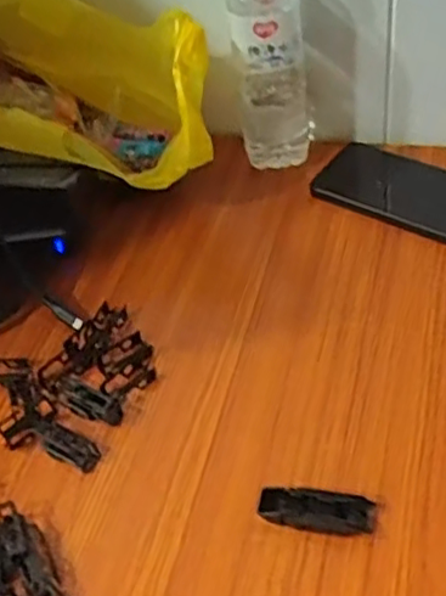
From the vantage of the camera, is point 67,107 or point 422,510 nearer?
point 422,510

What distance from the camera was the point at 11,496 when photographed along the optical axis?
47.6 centimetres

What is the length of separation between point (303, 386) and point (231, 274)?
6.07 inches

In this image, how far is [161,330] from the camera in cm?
55.9

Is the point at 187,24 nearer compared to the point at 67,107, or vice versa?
the point at 187,24

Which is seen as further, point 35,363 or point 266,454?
point 35,363

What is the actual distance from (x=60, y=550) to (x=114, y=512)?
3.9 centimetres

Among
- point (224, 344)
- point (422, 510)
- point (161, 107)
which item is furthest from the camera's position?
point (161, 107)

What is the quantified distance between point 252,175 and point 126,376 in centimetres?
25.6

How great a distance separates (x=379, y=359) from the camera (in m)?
0.513

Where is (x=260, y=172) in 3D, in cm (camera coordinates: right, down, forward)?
(3.6, -12.0, 69.5)

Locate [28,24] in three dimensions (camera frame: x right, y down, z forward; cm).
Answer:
(-17.6, -24.7, 66.5)

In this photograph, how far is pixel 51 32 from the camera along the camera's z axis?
0.662m

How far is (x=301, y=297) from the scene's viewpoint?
589mm

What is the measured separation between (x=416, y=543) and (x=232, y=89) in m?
0.431

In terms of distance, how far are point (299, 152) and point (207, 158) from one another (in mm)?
164

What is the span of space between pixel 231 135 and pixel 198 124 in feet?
0.439

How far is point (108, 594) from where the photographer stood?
0.421m

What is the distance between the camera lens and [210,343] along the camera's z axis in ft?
1.836

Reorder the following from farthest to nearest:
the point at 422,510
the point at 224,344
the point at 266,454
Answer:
the point at 224,344 > the point at 266,454 > the point at 422,510

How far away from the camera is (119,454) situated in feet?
1.613

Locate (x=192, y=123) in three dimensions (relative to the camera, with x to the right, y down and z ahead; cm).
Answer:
(-2.4, -14.0, 58.3)

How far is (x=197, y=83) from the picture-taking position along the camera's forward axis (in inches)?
23.41
